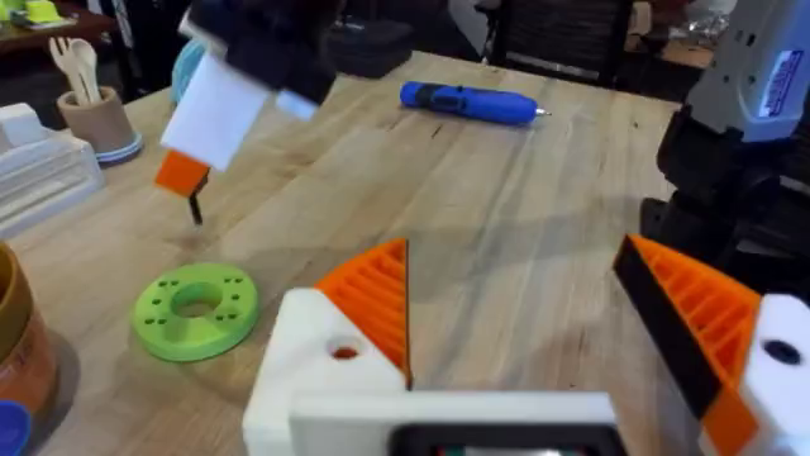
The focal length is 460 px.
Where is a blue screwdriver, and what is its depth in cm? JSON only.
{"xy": [510, 108], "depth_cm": 66.9}
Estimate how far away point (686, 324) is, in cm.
12.7
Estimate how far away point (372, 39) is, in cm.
78.7
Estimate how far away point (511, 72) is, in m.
0.891
